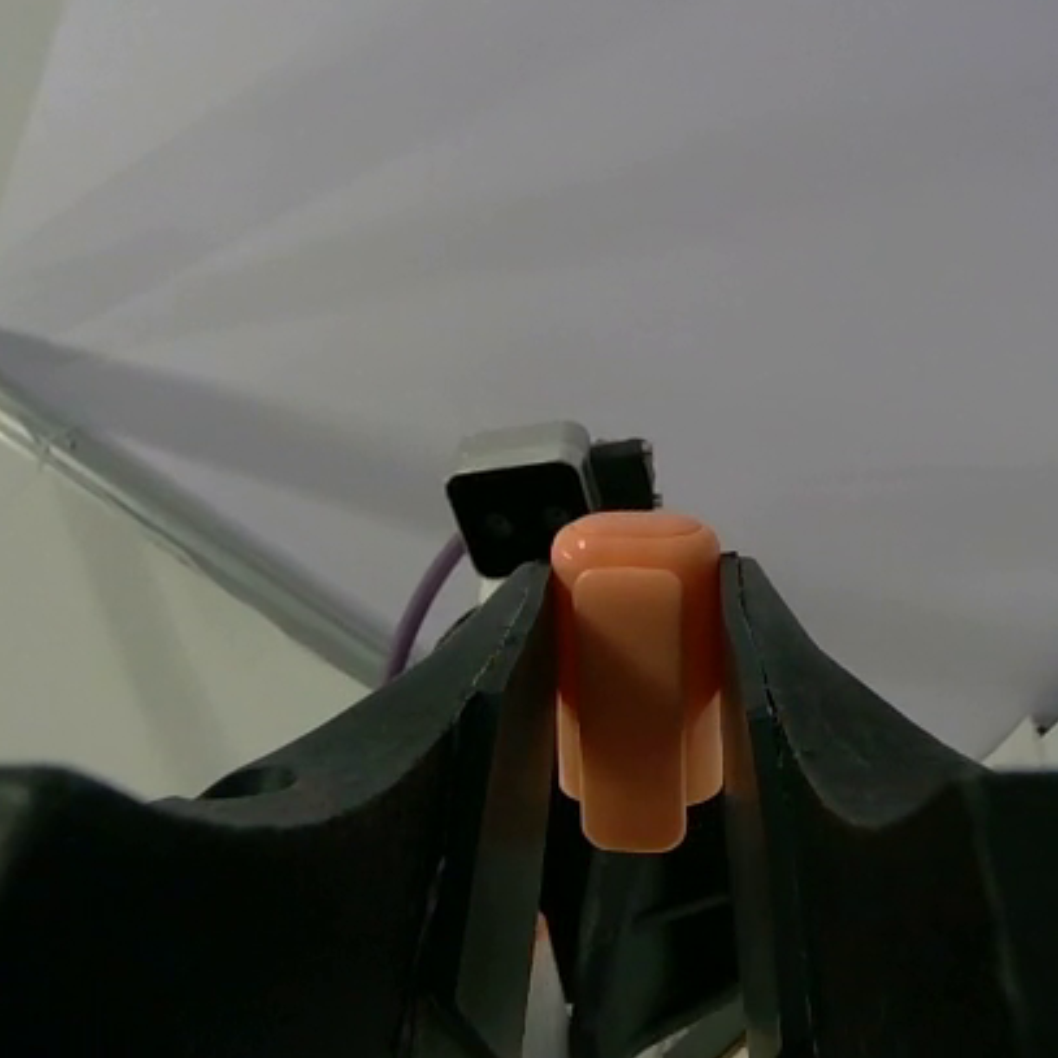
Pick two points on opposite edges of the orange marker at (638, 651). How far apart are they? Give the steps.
Physical size ≈ 4.5 cm
Edges: (634, 512), (644, 850)
Size in pixels = √((644 - 634)² + (850 - 512)²) = 338 px
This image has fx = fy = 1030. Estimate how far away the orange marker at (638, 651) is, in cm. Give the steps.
Distance = focal length × physical size / size in pixels = 1030 × 4.5 / 338 = 13.7 cm
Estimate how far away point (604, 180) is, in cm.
72.8
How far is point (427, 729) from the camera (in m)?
0.09
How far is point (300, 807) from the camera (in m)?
0.06
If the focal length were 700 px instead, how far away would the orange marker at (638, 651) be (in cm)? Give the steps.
Distance = focal length × physical size / size in pixels = 700 × 4.5 / 338 = 9.3 cm
